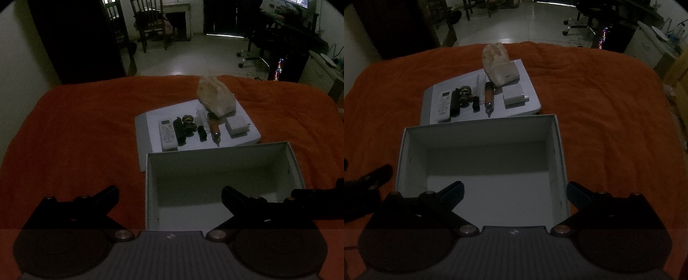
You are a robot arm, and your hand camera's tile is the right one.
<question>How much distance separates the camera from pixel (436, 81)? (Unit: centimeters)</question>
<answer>Approx. 55.0 cm</answer>
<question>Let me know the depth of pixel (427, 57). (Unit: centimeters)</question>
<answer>Approx. 61.0 cm</answer>
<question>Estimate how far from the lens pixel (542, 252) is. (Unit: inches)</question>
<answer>Approx. 1.7 in</answer>
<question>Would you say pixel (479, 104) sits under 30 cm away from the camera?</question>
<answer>Nope</answer>
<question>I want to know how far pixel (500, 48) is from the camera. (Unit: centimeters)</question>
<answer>Approx. 45.7 cm</answer>
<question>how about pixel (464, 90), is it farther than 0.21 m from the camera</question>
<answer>Yep</answer>
